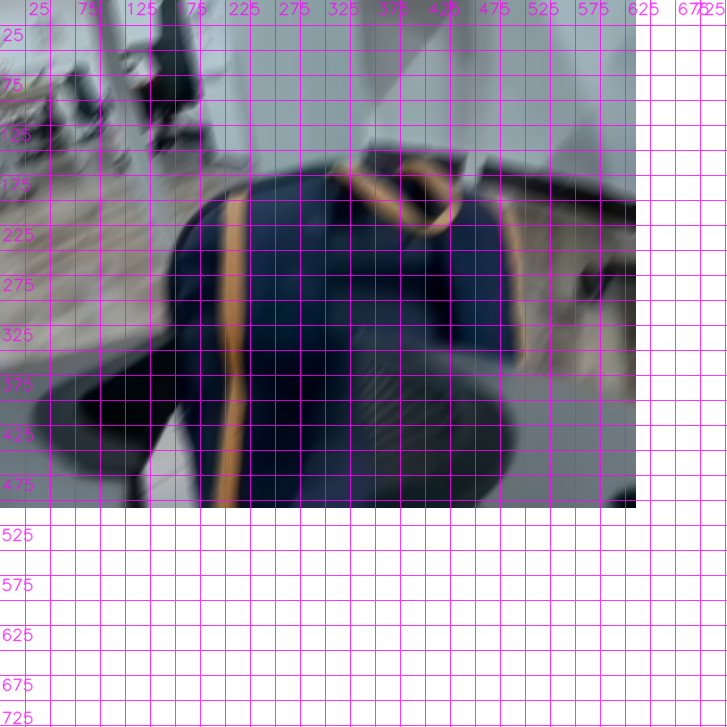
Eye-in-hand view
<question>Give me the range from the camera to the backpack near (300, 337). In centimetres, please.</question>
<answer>12.4 cm</answer>
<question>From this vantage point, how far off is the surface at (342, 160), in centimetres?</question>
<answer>14.7 cm</answer>
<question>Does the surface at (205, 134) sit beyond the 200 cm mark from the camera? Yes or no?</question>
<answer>no</answer>
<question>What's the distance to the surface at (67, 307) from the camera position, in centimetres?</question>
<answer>46.2 cm</answer>
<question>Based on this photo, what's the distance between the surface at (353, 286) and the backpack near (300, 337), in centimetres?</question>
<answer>3.7 cm</answer>
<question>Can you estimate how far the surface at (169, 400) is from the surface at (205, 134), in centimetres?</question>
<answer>174.3 cm</answer>
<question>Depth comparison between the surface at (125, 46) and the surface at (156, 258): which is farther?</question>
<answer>the surface at (125, 46)</answer>
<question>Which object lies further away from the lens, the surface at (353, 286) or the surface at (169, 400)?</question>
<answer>the surface at (353, 286)</answer>
